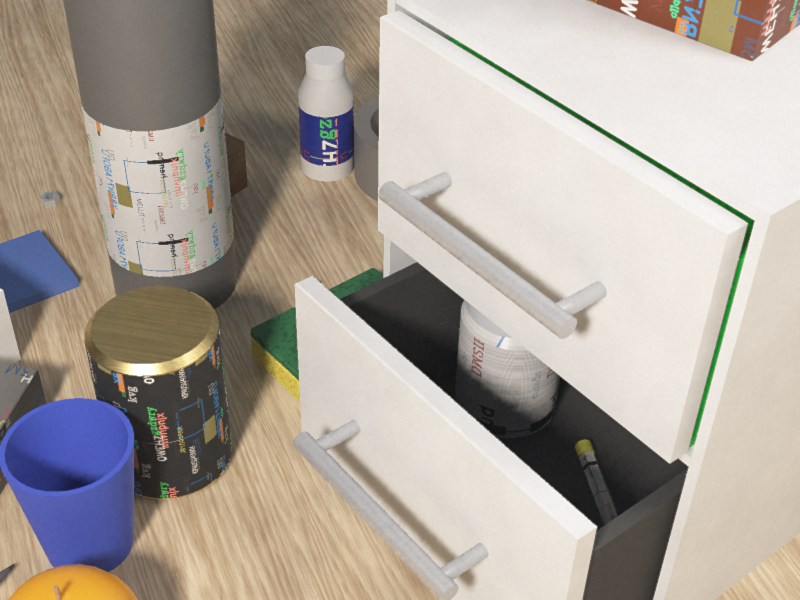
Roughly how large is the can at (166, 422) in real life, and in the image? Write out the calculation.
Actual size ≈ 12.6 cm
Edges: (144, 287), (179, 497)
Size in the image = sqrt((179 - 144)^2 + (497 - 287)^2) = 213 px
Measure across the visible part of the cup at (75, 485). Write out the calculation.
Actual size ≈ 6.4 cm
Edges: (9, 485), (133, 485)
Size in the image = 133 - 9 = 124 px
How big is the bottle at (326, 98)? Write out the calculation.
Actual size ≈ 10.7 cm
Edges: (326, 46), (326, 180)
Size in the image = 180 - 46 = 134 px
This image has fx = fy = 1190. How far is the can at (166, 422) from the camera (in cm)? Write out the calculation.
Distance = focal length * actual size / size in the image = 1190 * 12.6 / 213 = 70.4 cm
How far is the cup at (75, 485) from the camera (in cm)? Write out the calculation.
Distance = focal length * actual size / size in the image = 1190 * 6.4 / 124 = 61.4 cm
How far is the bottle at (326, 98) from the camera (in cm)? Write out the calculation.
Distance = focal length * actual size / size in the image = 1190 * 10.7 / 134 = 95.0 cm
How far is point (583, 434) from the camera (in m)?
0.740
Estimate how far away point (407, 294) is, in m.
0.697
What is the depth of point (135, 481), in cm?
69.4
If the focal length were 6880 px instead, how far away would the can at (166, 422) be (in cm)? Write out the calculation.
Distance = focal length * actual size / size in the image = 6880 * 12.6 / 213 = 407.0 cm
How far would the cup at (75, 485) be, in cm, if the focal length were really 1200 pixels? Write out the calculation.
Distance = focal length * actual size / size in the image = 1200 * 6.4 / 124 = 61.9 cm
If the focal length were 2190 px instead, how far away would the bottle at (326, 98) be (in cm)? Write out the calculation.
Distance = focal length * actual size / size in the image = 2190 * 10.7 / 134 = 174.9 cm
